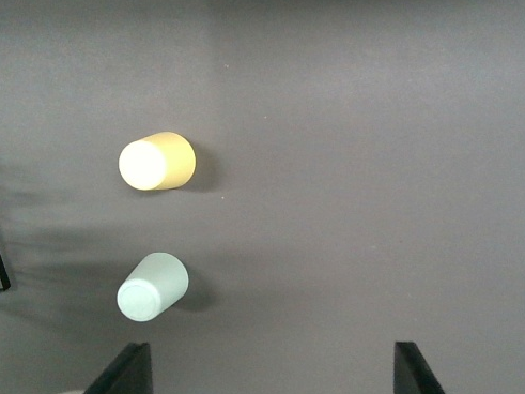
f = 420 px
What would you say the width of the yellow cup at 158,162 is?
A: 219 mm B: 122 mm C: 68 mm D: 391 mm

C

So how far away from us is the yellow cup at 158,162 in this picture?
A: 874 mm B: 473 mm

B

